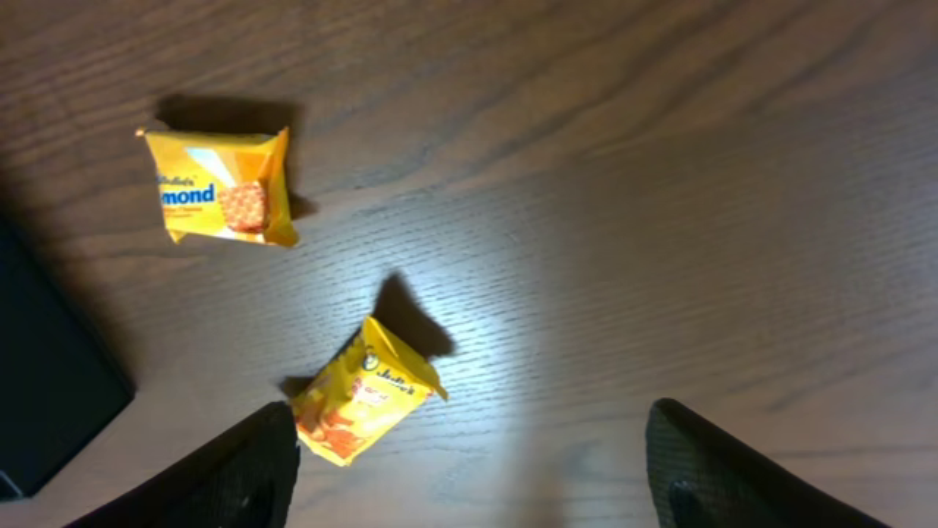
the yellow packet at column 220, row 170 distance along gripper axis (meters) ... 0.143
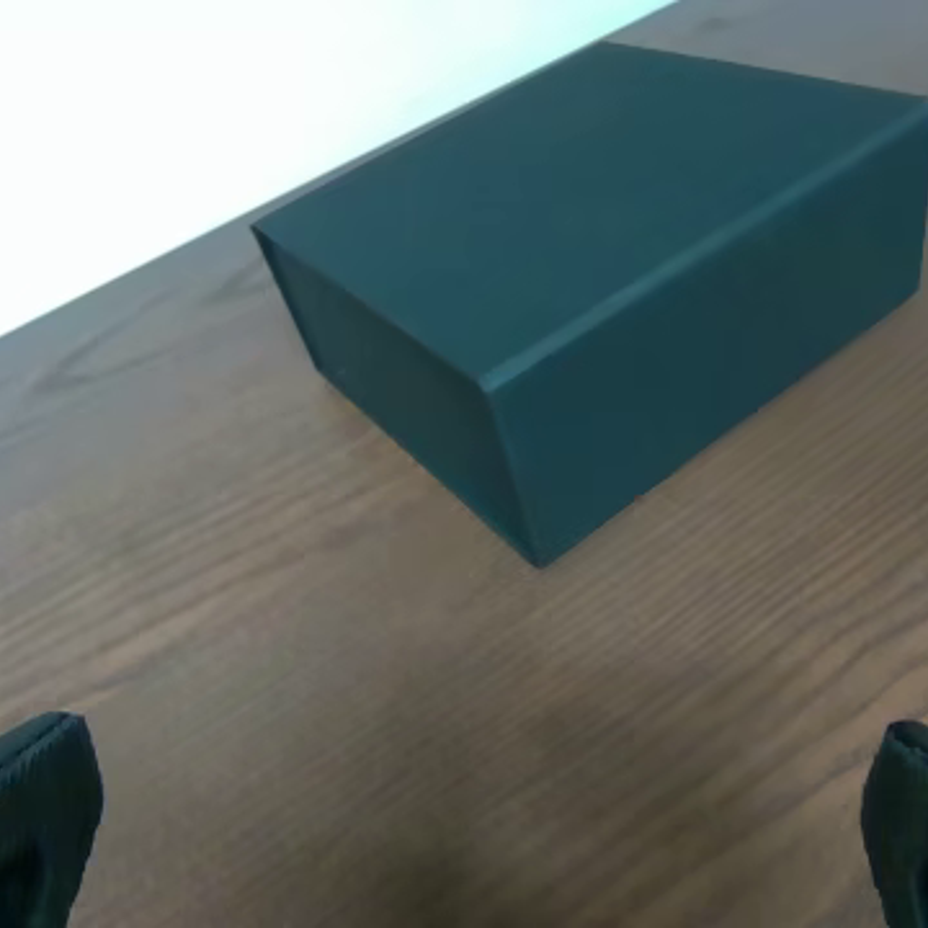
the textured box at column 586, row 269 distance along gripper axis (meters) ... 0.193
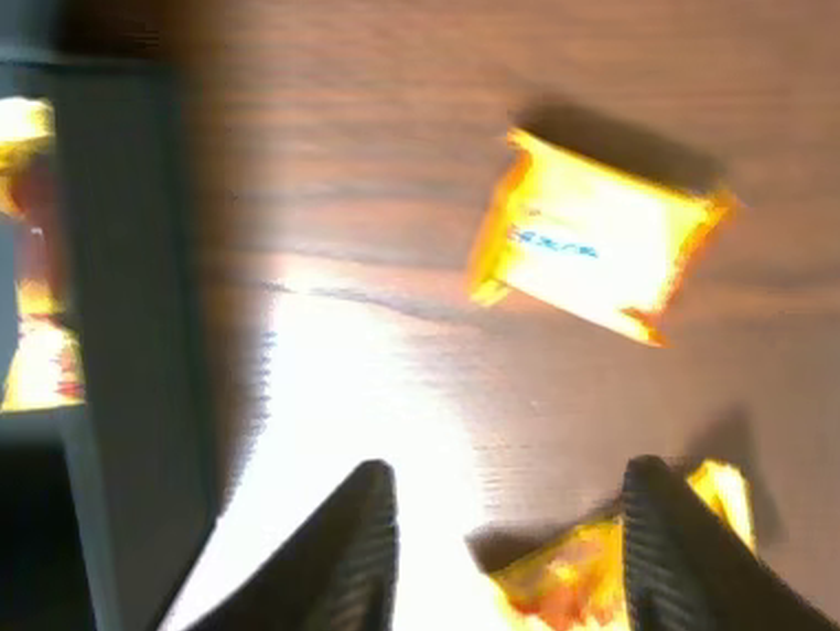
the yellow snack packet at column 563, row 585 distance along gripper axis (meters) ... 0.124
